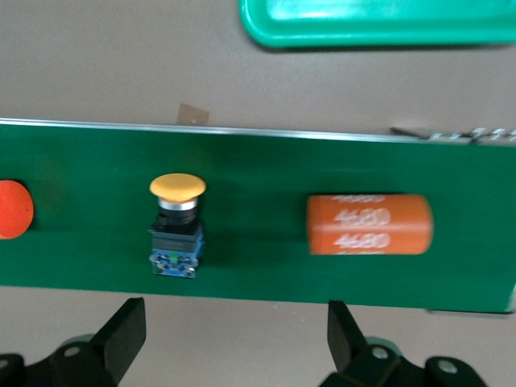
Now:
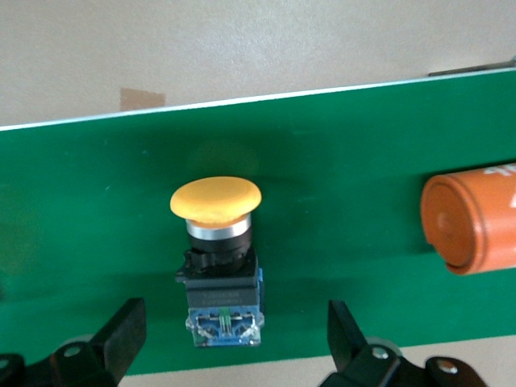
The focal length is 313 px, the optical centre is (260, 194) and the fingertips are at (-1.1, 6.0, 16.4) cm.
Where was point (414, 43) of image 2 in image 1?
[385, 105]
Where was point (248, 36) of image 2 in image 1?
[273, 84]
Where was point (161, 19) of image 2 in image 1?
[216, 63]
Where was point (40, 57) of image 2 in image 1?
[132, 76]
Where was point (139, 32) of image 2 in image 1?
[199, 69]
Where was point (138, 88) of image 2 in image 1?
[192, 105]
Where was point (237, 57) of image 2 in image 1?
[263, 96]
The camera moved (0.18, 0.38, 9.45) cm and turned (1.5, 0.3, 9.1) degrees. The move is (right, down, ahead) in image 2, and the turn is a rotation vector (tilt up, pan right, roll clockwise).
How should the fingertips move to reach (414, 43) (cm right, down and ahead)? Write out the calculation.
Match in image 1: (385, 105)
Lens distortion: small
With the camera's turn undone = (385, 105) rotated by (-1.5, -0.3, -9.1) degrees = (367, 96)
Shift in y = 96 - 43 = 53 px
Pixels from centre = 96 - 194 = -98 px
Depth = (focal length * move down - pixels from centre * move ahead) / shift = (313 * 0.38 - (-98) * 9.45) / 53 = (118.94 - (-926.1)) / 53 = 1045.04 / 53 = 19.7 cm
Right of the camera ≈ 9.8 cm
Down from the camera ≈ -9.6 cm
Offset = (right, down, depth) - fingertips = (9.8, -9.6, 19.7) - (-1.1, 6.0, 16.4) = (10.9, -15.6, 3.3) cm
Would closing now pinch that exact spot? no
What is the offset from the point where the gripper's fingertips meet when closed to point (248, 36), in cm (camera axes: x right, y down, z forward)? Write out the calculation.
Match in image 1: (273, 84)
Lens distortion: small
With the camera's turn undone = (273, 84) rotated by (-1.5, -0.3, -9.1) degrees = (255, 93)
Shift in y = 93 - 36 = 57 px
Pixels from centre = 93 - 194 = -101 px
Depth = (focal length * move down - pixels from centre * move ahead) / shift = (313 * 0.38 - (-101) * 9.45) / 57 = (118.94 - (-954.45)) / 57 = 1073.39 / 57 = 18.8 cm
Right of the camera = (x - centre x) * depth / focal length = (248 - 260) * 18.8 / 313 = -0.7 cm
Down from the camera = (y - centre y) * depth / focal length = (36 - 194) * 18.8 / 313 = -9.5 cm
Offset = (right, down, depth) - fingertips = (-0.7, -9.5, 18.8) - (-1.1, 6.0, 16.4) = (0.4, -15.5, 2.4) cm
Would closing now pinch that exact spot? no
